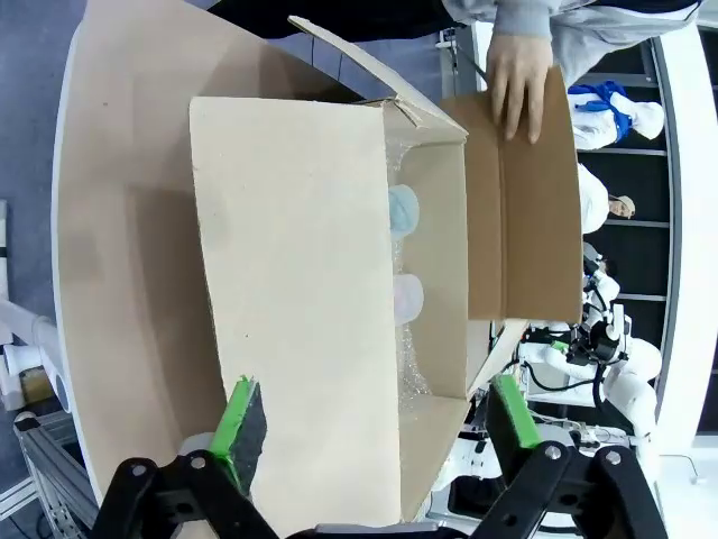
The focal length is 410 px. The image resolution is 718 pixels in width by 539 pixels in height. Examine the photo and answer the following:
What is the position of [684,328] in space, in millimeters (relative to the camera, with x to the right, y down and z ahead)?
(3656, 592, 3484)

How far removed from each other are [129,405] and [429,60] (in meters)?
3.443

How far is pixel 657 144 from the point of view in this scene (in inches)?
140.57

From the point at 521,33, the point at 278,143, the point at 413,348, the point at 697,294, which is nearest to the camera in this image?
the point at 278,143

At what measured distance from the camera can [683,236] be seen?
11.190ft

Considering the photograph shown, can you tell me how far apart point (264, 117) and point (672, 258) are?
4860 mm

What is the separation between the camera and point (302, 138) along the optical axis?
0.217 metres

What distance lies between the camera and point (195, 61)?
236 millimetres

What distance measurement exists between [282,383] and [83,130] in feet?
0.591

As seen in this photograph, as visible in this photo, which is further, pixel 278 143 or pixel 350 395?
pixel 350 395

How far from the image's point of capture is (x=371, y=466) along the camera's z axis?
0.282 metres

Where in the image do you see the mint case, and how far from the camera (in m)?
[403,209], 0.453 m

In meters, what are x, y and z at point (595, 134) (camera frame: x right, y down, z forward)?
(1.169, -0.698, 1.690)

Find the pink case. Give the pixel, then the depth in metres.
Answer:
[407,297], 0.490 metres

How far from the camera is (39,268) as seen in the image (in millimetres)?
718

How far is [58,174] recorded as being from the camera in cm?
16.4

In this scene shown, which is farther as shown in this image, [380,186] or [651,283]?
[651,283]

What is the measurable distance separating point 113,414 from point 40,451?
28.68 inches

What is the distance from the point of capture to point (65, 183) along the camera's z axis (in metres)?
0.168
